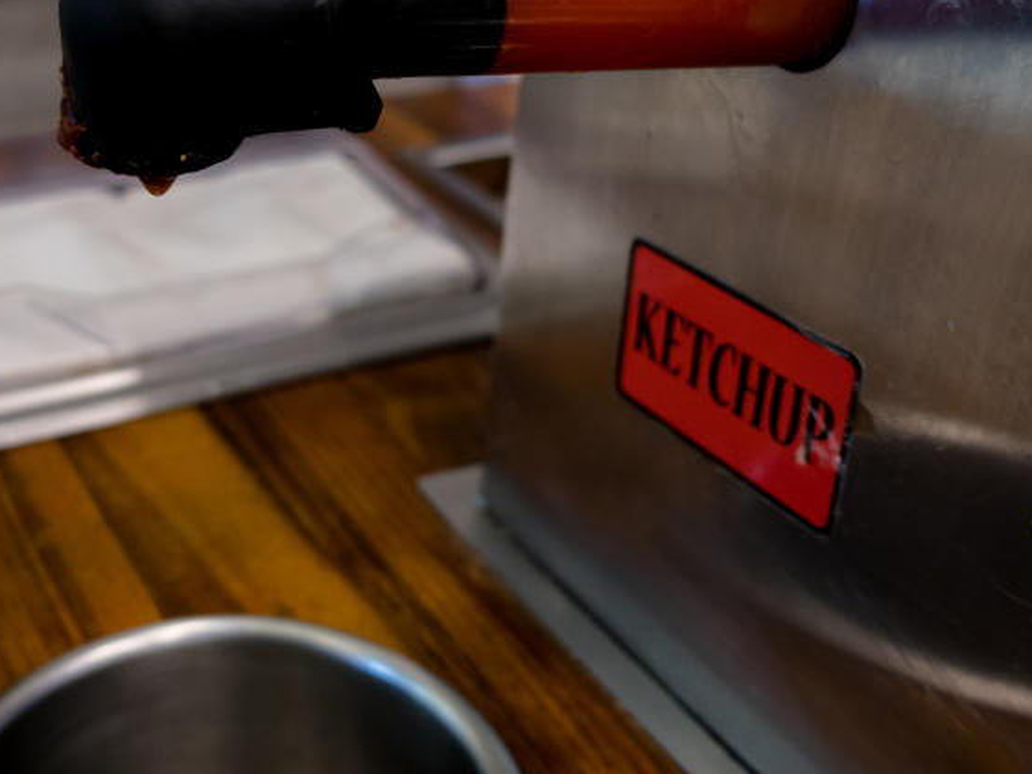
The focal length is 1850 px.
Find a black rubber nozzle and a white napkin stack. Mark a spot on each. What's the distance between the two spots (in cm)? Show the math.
Black rubber nozzle: pixel (205, 41), depth ≈ 28.3 cm
White napkin stack: pixel (175, 264), depth ≈ 61.9 cm
Difference across the image ≈ 5.0 cm
Depth difference = 61.9 - 28.3 = 33.6 cm
Distance = √(difference across the image² + depth difference²) = √(5.0² + 33.6²) = 34.0 cm
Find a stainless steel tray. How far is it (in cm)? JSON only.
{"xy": [93, 397], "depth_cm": 55.2}
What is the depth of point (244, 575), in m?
0.47
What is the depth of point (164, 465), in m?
0.53
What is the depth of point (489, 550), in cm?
48.1
